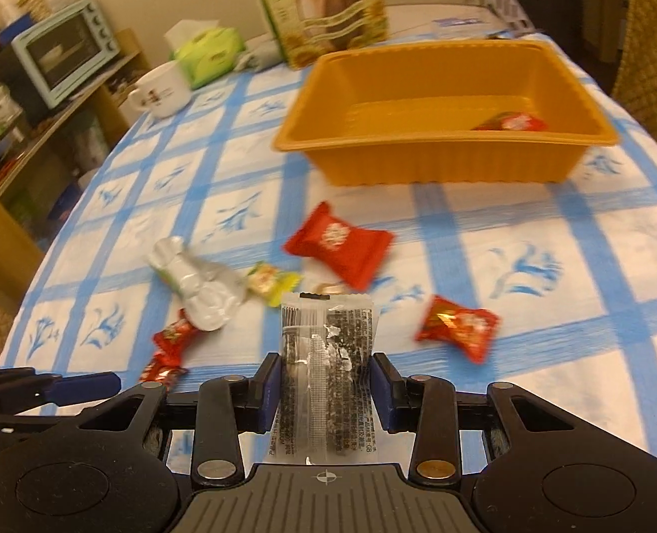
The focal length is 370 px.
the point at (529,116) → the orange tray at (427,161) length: 116 millimeters
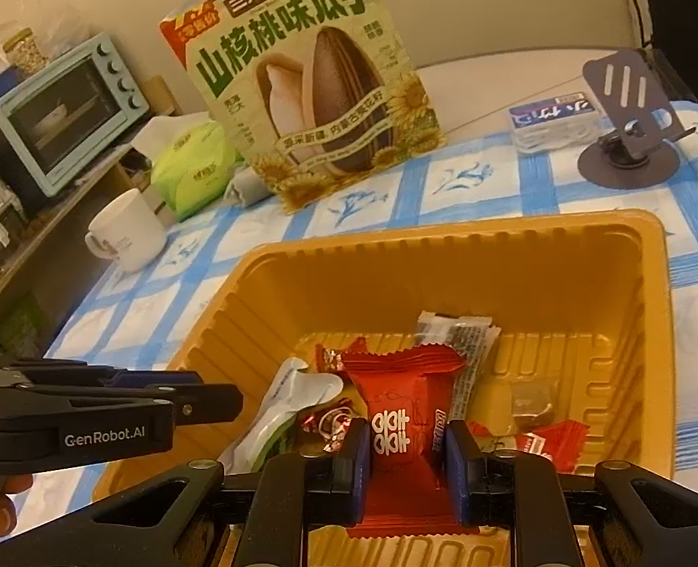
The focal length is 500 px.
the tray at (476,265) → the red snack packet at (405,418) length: 159 millimeters
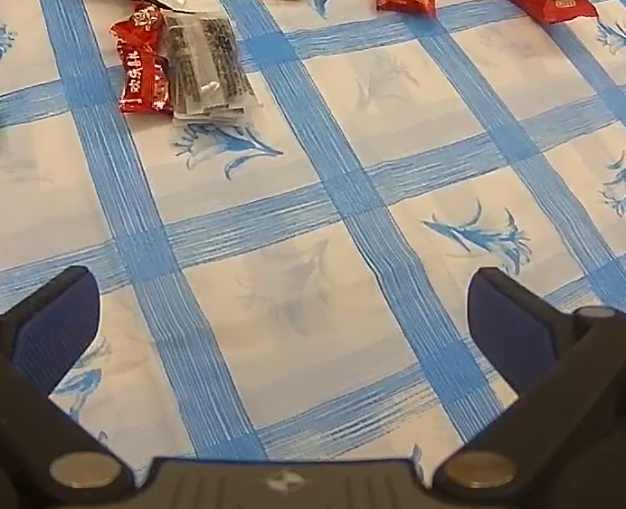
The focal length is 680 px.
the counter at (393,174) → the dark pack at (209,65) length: 123 millimeters
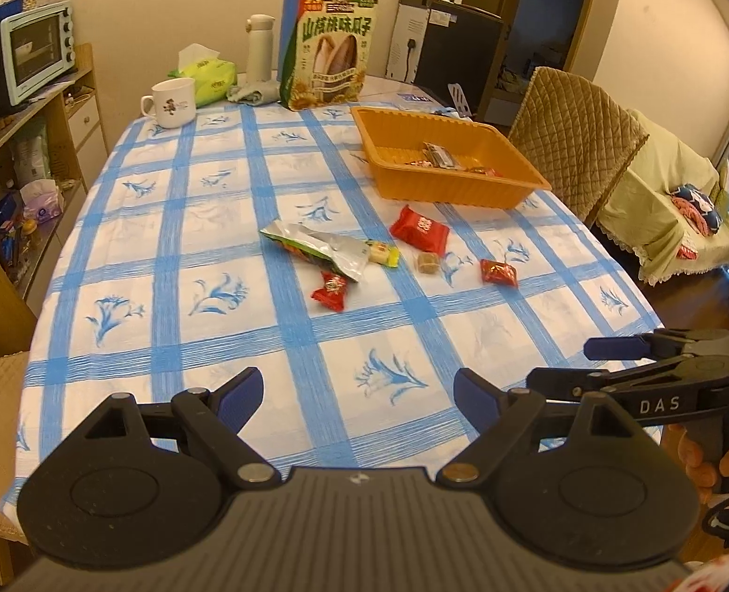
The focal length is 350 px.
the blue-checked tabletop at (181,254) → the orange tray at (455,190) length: 352 millimeters
